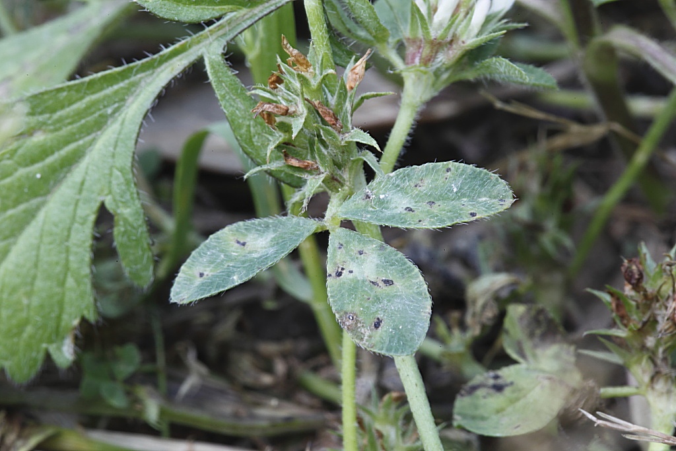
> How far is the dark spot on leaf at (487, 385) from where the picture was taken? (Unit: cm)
7.6 centimetres.
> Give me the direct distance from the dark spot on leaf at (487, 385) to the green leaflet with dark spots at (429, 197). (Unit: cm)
1.9 centimetres.
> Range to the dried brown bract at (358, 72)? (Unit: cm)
6.6 centimetres.
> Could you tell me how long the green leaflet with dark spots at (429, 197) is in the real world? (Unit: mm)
11 millimetres.
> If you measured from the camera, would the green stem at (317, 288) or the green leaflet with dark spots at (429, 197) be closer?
The green leaflet with dark spots.
